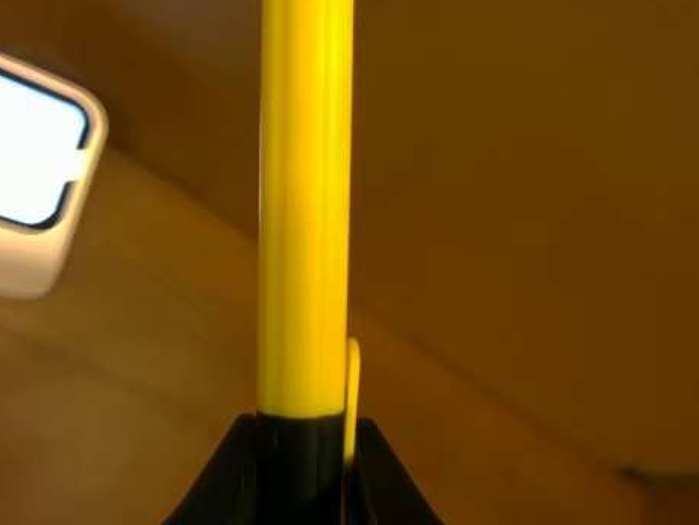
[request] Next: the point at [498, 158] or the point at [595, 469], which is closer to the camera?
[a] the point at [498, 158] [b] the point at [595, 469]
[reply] a
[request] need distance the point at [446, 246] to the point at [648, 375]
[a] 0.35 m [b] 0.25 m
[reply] b
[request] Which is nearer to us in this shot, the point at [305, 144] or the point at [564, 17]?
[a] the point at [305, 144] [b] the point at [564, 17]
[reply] a
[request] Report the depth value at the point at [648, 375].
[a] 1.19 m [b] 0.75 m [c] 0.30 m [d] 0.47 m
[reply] d
